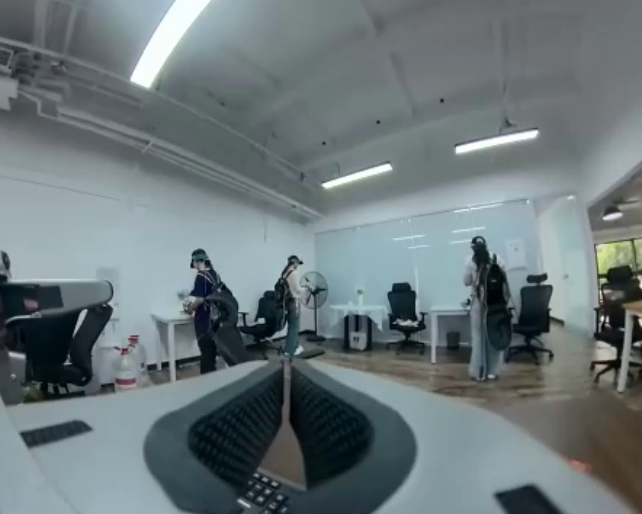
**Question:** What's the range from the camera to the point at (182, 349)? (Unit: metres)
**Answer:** Its depth is about 2.448 metres.

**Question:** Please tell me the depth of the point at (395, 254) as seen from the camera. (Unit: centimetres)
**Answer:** Roughly 404.5 centimetres from the viewpoint.

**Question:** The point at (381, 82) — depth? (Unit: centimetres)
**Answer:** The depth is 247.4 centimetres.

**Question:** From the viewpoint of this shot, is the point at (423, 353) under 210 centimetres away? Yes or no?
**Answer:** no

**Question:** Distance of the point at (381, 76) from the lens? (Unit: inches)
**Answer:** 93.7 inches.

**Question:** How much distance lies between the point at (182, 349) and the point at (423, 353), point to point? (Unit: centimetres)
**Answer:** It's about 346.3 centimetres.

